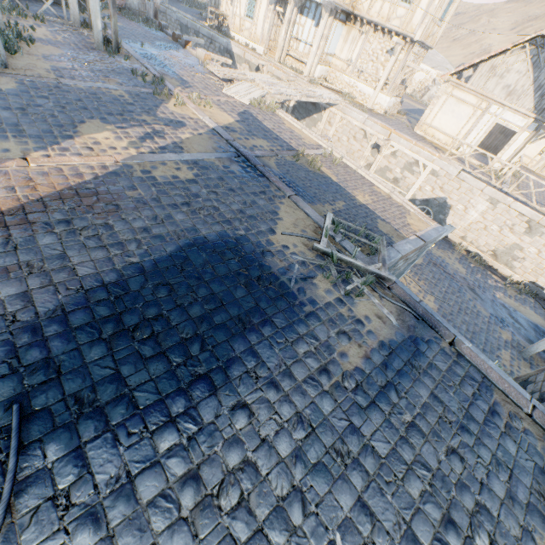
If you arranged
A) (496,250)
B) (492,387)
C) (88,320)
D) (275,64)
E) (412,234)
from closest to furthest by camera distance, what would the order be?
(88,320), (492,387), (412,234), (496,250), (275,64)

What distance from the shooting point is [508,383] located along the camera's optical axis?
4629 millimetres

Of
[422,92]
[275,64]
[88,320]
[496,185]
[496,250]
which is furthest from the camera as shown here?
[422,92]

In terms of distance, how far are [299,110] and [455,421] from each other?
19.8m

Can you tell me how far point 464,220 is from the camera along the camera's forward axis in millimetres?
15281

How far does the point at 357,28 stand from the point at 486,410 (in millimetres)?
22653

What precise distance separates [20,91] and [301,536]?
391 inches

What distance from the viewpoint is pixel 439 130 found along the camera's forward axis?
56.2 feet

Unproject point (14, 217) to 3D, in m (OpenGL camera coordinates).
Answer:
(-3.76, 0.80, -3.98)

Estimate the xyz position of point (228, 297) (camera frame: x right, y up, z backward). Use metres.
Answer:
(-0.67, -0.38, -4.16)

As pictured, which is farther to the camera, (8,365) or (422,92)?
(422,92)

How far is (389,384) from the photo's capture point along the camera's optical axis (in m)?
3.97

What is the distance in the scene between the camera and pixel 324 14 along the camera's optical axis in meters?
16.2

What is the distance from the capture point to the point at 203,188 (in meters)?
5.97

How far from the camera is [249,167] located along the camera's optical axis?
731cm

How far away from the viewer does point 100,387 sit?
286cm

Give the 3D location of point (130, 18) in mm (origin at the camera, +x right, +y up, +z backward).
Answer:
(-7768, 13927, -14930)

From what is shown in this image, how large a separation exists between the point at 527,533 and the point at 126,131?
386 inches

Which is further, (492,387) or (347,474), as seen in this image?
(492,387)

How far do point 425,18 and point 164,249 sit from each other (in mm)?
20394

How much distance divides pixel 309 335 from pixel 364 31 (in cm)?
2196

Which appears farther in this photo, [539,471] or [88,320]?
[539,471]

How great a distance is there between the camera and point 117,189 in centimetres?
508
